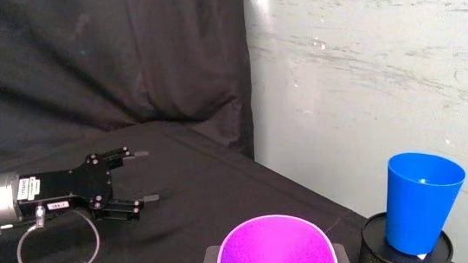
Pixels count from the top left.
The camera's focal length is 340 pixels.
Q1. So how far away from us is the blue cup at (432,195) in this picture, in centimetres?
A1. around 27.6 centimetres

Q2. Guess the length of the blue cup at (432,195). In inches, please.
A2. around 3.7 inches

